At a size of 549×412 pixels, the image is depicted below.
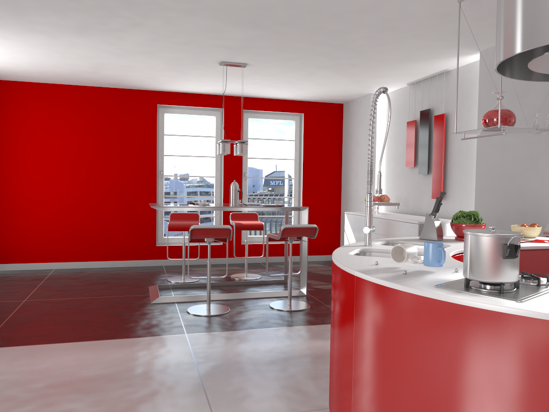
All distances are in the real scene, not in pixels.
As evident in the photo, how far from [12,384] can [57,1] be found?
108 inches

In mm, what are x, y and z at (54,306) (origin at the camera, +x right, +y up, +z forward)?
(-2179, -995, 4707)

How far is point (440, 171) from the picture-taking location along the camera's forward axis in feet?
18.3

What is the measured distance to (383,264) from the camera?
218 cm

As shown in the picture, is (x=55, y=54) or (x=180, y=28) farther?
(x=55, y=54)

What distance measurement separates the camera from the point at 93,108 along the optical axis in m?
6.79

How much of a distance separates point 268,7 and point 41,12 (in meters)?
1.85

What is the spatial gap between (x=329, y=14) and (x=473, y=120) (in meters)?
2.26

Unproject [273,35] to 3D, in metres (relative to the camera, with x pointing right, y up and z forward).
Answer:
(-0.01, 1.56, 4.35)

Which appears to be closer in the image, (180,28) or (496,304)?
(496,304)

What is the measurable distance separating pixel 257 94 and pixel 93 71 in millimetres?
2351

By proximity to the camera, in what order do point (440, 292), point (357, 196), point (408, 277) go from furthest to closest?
point (357, 196)
point (408, 277)
point (440, 292)

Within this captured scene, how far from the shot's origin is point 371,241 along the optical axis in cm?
284

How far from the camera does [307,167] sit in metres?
7.73

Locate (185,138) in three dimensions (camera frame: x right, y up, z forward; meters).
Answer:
(-1.36, 1.04, 7.29)

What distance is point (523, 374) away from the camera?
4.60 ft

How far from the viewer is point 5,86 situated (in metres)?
6.46

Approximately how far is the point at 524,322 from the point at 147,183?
20.5 feet

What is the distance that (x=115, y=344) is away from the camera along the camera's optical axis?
11.9ft

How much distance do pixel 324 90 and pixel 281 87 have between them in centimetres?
63

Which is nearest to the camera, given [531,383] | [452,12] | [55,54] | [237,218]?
[531,383]

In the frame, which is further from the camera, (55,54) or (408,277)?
(55,54)

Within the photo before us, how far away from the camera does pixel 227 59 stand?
522 centimetres
